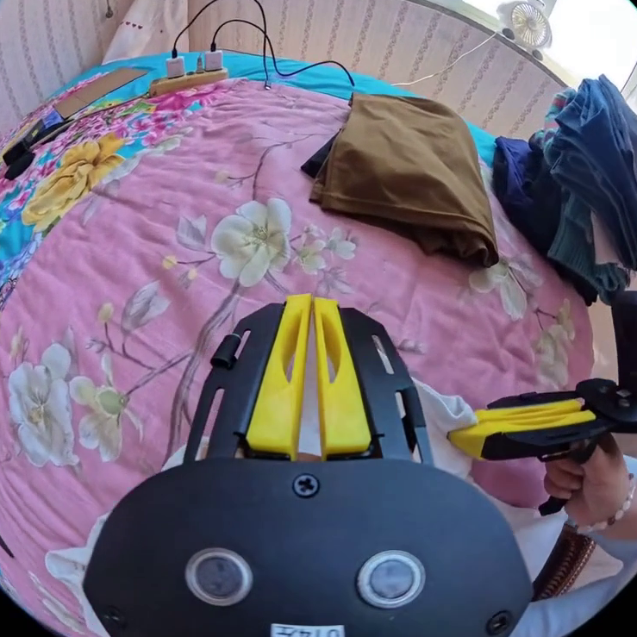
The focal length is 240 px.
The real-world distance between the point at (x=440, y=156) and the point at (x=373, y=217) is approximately 0.159 metres.
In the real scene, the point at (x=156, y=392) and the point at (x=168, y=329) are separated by 0.057 metres, point to point.
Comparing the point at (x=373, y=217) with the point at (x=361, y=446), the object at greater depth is the point at (x=373, y=217).
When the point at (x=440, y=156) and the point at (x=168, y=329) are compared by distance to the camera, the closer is the point at (x=168, y=329).
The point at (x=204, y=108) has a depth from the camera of 0.345 metres.
